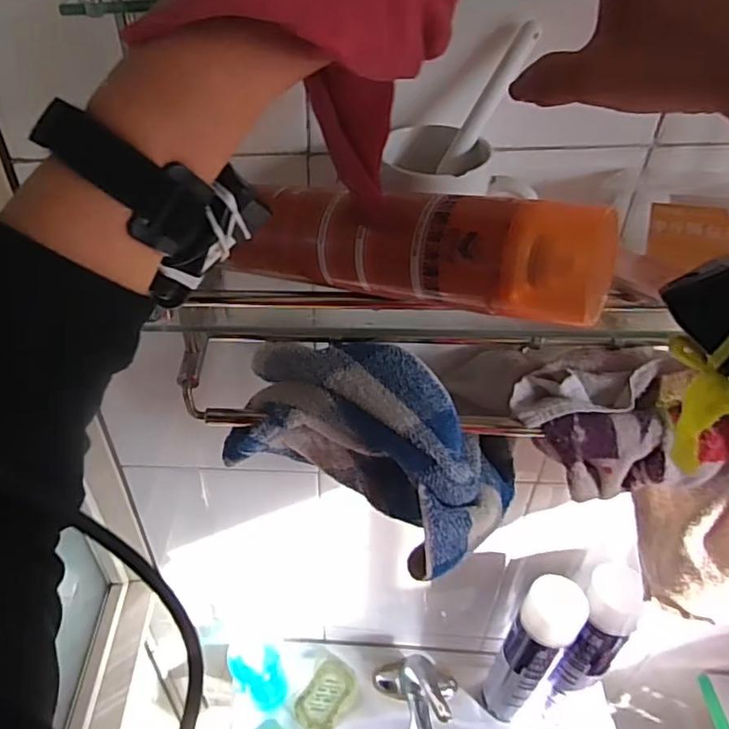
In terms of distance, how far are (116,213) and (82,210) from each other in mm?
13

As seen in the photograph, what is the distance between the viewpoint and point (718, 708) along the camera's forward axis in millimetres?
991

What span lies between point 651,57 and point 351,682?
0.96m

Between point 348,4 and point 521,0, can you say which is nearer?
point 348,4

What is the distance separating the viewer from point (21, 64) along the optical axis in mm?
403

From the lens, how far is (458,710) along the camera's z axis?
3.174 feet

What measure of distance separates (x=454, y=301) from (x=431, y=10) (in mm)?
154

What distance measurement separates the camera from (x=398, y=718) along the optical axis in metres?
0.96

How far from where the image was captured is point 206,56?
0.21 metres

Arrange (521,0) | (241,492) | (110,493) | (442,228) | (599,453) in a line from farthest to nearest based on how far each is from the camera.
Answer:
(241,492), (110,493), (599,453), (521,0), (442,228)

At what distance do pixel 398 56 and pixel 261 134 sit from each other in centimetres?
24.7

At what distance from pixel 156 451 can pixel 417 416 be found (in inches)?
29.09

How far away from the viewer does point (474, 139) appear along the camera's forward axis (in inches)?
16.42

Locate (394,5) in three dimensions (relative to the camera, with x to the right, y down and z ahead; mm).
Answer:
(9, -133, 219)

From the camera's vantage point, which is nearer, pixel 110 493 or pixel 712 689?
pixel 110 493

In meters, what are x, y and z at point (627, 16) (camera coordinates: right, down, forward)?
(0.097, -0.134, 0.241)

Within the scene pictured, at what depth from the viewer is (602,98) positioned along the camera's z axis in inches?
10.18

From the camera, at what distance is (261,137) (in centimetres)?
45.3

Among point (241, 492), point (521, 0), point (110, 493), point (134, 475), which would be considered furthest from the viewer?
point (241, 492)

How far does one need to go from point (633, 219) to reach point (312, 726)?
83.6 centimetres

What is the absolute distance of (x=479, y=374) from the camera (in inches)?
22.50

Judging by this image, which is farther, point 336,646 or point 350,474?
point 336,646

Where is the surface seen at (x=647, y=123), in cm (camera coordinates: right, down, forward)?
(19.8, -17.6, 46.3)
